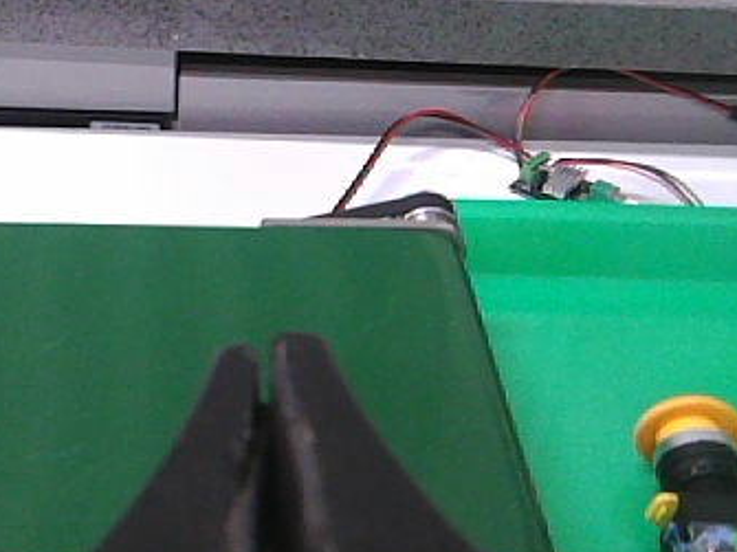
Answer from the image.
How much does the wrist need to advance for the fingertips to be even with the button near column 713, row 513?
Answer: ~186 mm
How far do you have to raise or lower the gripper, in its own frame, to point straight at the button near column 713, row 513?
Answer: 166 mm down
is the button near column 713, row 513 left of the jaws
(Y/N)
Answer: N
